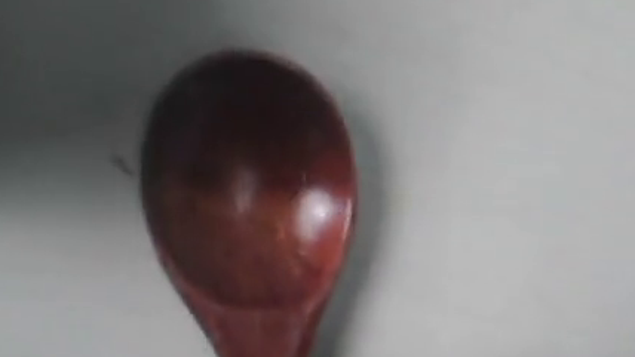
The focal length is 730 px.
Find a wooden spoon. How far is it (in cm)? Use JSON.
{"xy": [248, 166], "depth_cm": 13.9}
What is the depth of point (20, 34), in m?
0.139
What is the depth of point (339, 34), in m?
0.157
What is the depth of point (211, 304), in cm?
13.7
